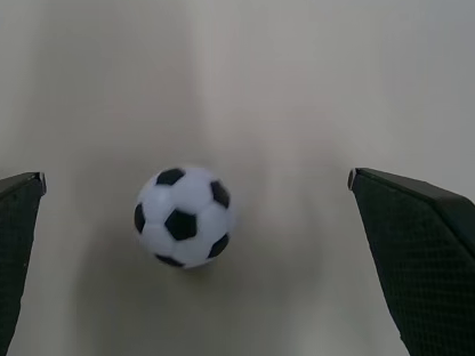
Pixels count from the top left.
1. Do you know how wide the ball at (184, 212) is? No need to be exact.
Approximately 2 cm.
